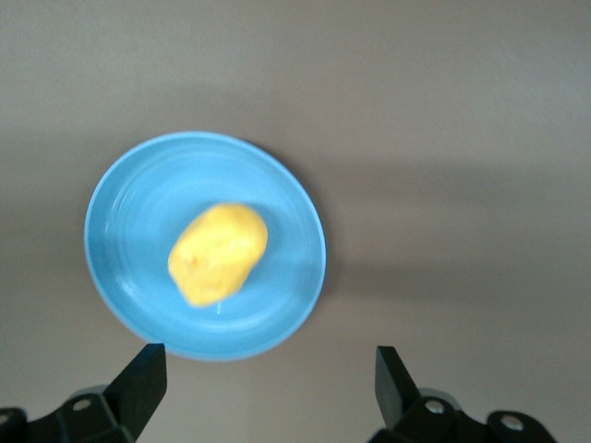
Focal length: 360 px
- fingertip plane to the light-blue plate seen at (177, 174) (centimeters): 14
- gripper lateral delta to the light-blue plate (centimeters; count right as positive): -9
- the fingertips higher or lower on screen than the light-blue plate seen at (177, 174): lower
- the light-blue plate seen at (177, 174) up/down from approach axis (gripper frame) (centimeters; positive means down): -8
